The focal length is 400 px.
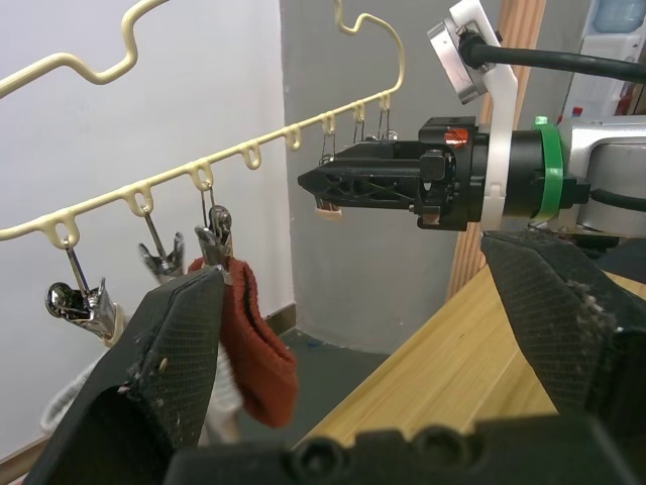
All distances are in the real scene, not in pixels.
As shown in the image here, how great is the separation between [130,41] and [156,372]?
0.550 feet

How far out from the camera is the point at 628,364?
61mm

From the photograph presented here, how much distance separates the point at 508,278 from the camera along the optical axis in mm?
93

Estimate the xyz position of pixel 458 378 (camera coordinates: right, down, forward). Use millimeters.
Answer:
(114, 120, 343)

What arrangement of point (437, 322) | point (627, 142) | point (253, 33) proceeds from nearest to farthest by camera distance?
point (627, 142) → point (437, 322) → point (253, 33)

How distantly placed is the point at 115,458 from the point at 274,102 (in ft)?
3.032

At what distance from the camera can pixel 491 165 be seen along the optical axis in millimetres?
195

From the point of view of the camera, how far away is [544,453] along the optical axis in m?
0.051

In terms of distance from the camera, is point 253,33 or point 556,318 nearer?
point 556,318

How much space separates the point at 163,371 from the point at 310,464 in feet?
0.101

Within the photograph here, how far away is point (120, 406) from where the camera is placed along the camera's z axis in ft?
0.203

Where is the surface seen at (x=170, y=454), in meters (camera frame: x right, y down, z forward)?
(-0.027, 0.037, 0.068)

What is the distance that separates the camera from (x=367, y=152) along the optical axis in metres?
0.223

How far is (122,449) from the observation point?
2.53 inches

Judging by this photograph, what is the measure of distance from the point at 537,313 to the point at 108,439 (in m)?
0.081

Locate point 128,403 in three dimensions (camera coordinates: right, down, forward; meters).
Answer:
(-0.031, 0.026, 0.062)

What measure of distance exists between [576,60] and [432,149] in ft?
0.227

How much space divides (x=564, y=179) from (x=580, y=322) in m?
0.148

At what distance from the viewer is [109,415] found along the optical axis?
0.062m

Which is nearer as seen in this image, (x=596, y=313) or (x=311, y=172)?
(x=596, y=313)

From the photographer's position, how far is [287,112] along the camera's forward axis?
0.889 meters

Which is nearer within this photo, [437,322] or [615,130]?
[615,130]

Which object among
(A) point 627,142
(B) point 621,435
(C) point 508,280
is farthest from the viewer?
(A) point 627,142
